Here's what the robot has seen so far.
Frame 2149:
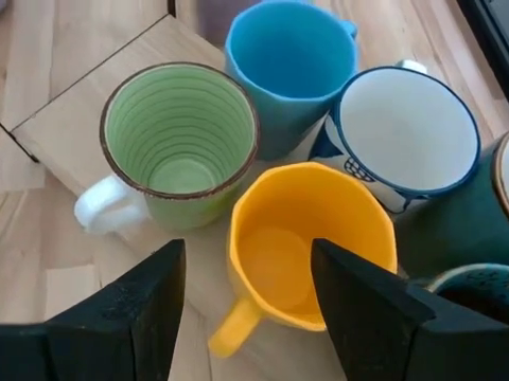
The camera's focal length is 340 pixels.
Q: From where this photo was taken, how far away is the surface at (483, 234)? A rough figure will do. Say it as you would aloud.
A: Twenty centimetres.
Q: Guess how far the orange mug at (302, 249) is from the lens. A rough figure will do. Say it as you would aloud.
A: Twenty-seven centimetres.
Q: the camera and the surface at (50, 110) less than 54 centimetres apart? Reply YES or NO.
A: YES.
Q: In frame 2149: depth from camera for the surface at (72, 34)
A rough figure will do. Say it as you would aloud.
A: Thirty-eight centimetres.
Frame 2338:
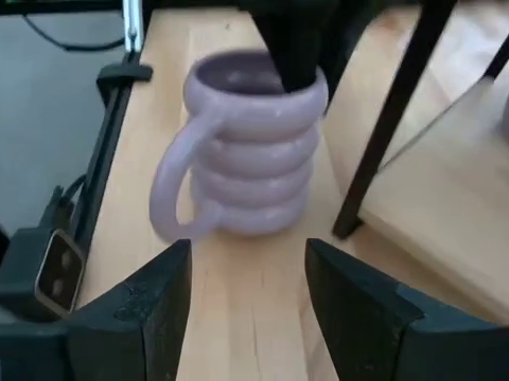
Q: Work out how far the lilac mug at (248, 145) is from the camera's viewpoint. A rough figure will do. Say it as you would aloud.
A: Nineteen centimetres.
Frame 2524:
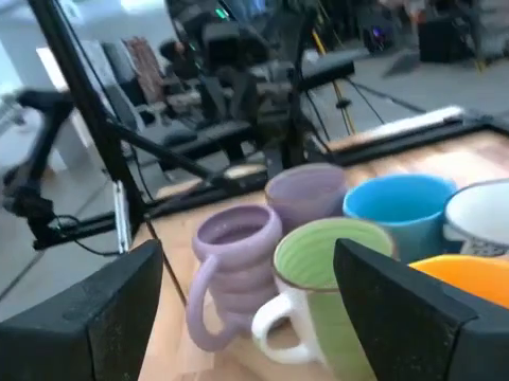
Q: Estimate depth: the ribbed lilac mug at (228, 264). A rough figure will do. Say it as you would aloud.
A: Thirty centimetres.
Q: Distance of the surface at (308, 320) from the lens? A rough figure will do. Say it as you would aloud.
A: Twenty-four centimetres.
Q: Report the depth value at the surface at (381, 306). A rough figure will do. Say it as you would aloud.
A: Eight centimetres.
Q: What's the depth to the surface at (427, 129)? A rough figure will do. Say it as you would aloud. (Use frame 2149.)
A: Twenty-two centimetres.
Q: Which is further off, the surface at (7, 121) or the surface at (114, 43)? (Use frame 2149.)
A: The surface at (114, 43).
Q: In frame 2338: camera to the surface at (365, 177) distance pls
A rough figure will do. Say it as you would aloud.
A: Twenty-one centimetres.
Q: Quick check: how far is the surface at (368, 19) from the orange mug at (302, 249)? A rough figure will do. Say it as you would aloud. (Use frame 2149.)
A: Thirty-five centimetres.
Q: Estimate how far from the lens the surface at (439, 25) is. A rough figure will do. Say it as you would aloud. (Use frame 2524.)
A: Four hundred fifty-five centimetres.
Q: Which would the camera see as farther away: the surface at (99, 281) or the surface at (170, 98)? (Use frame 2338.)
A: The surface at (170, 98).
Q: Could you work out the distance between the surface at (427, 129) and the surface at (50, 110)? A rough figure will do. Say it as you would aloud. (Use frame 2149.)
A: Thirty centimetres.
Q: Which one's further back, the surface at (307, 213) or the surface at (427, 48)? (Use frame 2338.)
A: The surface at (307, 213).
